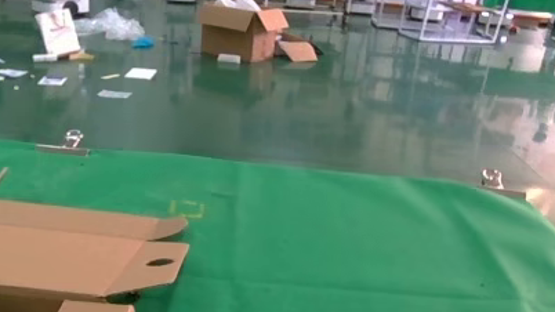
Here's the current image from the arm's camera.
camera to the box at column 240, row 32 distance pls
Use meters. 4.008 meters
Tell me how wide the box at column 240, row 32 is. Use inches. 13.8 inches
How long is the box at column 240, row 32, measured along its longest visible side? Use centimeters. 56.8 centimeters
